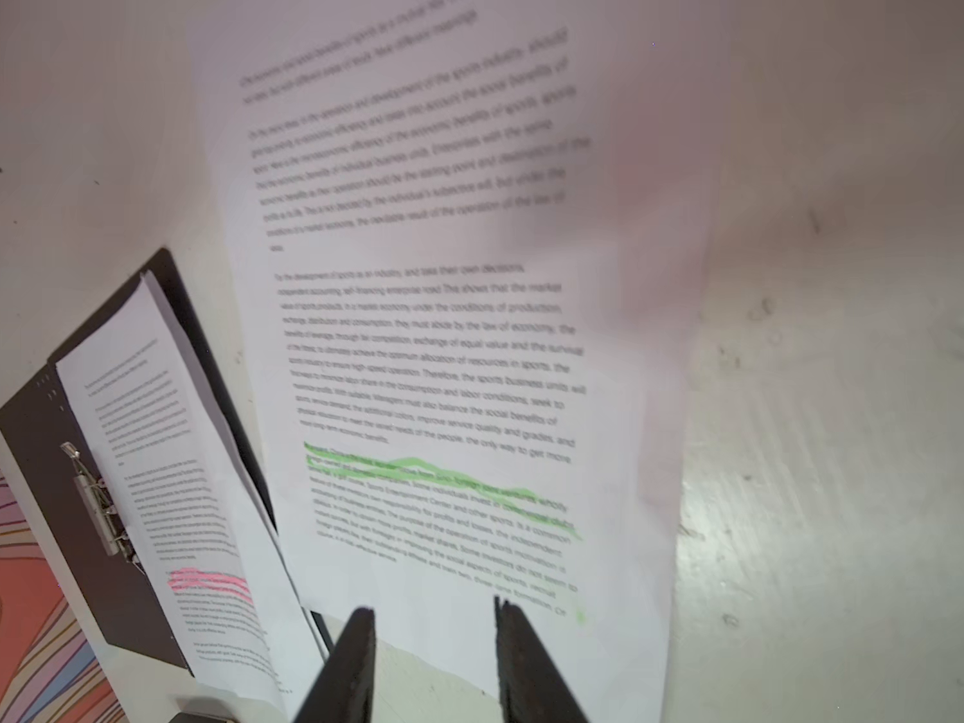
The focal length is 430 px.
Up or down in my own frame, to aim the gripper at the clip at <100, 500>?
down
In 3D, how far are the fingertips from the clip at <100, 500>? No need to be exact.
421 millimetres
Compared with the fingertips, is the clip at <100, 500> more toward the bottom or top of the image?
top
